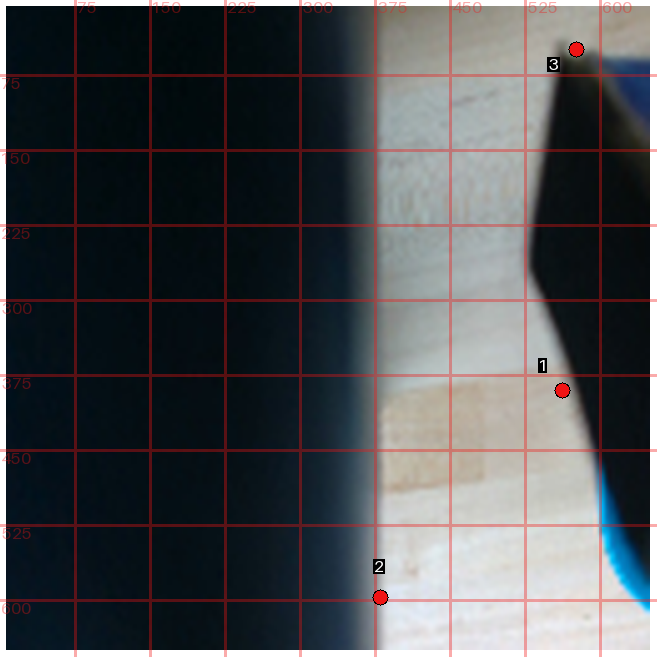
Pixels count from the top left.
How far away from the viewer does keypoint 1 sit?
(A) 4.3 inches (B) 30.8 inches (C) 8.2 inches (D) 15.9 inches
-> (C) 8.2 inches
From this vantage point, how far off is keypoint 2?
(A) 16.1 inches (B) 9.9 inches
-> (B) 9.9 inches
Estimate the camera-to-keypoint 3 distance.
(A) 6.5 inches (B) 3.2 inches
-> (A) 6.5 inches
